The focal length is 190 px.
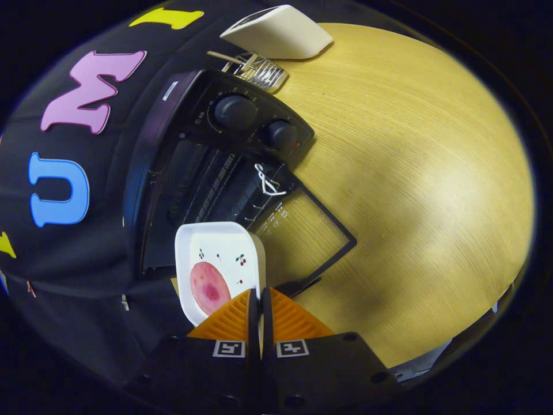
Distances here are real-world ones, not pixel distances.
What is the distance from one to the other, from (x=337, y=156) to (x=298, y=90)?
0.174 meters

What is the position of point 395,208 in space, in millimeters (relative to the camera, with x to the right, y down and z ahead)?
(141, 0, 192)

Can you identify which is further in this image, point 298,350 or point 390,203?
point 390,203

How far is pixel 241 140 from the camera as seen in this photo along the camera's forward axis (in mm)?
176

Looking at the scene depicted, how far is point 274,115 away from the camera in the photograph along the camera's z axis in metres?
0.170

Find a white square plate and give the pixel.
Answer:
(226, 245)

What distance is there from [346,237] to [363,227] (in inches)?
1.02

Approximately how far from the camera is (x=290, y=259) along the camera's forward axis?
10.99 inches

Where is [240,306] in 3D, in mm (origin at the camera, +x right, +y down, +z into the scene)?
(-23, 76, 108)

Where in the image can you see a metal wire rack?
[258,70]

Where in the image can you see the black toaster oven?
(212, 166)

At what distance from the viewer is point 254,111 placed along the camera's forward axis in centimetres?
14.7

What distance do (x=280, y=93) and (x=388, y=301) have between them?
1.402 ft

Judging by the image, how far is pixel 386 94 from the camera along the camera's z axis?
0.598 ft

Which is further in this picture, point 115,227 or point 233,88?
point 115,227

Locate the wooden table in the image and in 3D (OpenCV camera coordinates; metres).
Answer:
(408, 190), at (0.155, -0.024, 0.182)

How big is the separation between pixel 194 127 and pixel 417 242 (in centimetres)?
27.0

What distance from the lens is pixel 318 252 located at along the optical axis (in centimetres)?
25.2

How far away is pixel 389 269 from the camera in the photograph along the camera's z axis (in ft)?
0.630

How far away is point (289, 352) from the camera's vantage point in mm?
55

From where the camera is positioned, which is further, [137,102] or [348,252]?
[137,102]
